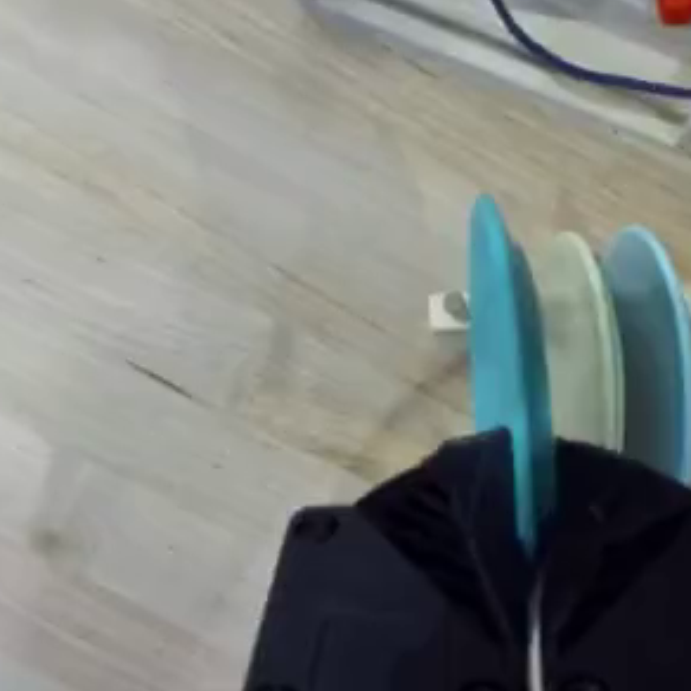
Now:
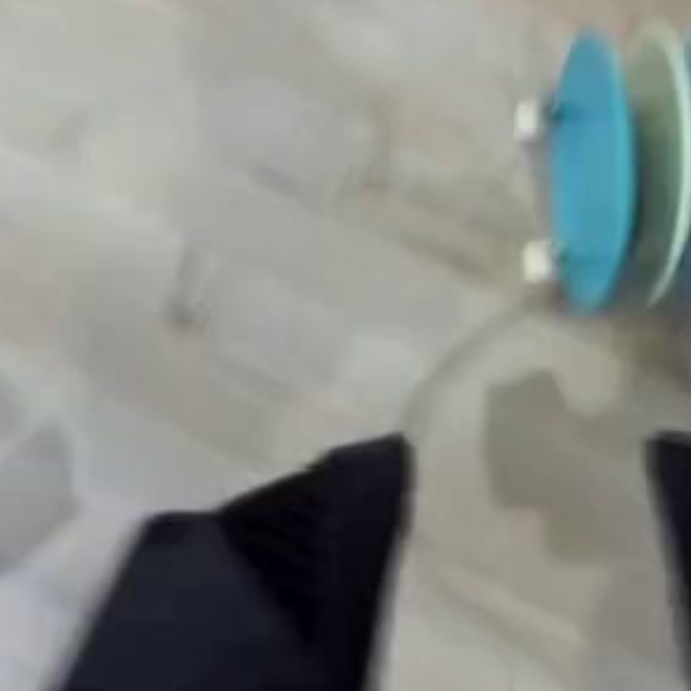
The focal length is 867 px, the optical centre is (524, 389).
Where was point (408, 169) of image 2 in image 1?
[311, 365]
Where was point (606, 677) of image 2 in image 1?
out of view
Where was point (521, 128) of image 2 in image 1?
[438, 325]
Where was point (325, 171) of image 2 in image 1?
[215, 368]
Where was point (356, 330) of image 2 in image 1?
[250, 549]
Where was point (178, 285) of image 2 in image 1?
[43, 499]
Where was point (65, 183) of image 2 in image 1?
out of view
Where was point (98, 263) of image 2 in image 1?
out of view
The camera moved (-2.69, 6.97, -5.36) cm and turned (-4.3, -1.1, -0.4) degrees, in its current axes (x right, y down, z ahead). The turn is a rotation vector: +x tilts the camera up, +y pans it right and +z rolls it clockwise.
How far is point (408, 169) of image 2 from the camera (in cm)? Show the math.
Same point in image 1: (311, 365)
Lens distortion: small
Without the rotation = (311, 365) rotated by (4.3, 1.1, 0.4) degrees = (328, 298)
Shift in y = 298 - 169 = 129 px
Pixels from centre = 298 - 389 = -91 px
Depth = (focal length * move down - pixels from centre * move ahead) / shift = (867 * 6.97 - (-91) * (-5.36)) / 129 = (6042.99 - 487.76) / 129 = 5555.23 / 129 = 43.1 cm
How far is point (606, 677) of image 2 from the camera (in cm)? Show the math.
Same point in image 1: out of view, so can't triangulate
Depth: about 45.0 cm
